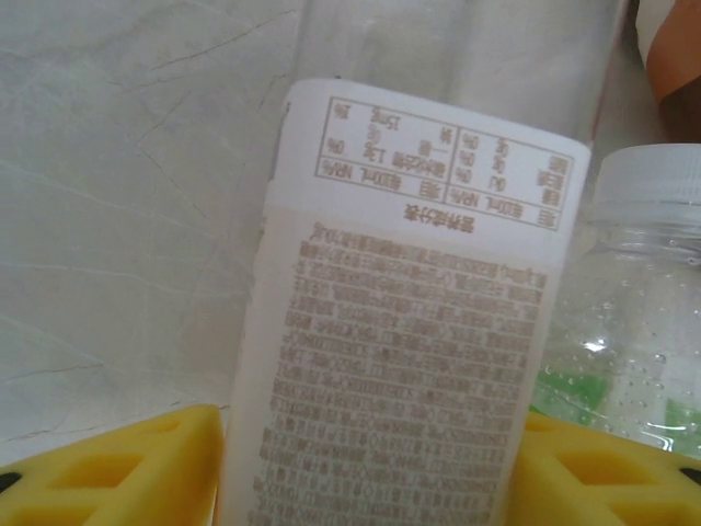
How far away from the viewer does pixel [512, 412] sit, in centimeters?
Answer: approx. 6.1 centimeters
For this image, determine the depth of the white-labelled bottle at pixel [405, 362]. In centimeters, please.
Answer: approx. 6.0 centimeters
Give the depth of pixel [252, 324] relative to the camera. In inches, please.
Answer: approx. 2.4 inches
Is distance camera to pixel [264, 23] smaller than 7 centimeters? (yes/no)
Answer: no
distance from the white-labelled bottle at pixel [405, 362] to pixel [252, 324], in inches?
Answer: approx. 0.9 inches
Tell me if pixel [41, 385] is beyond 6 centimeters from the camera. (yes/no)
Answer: yes
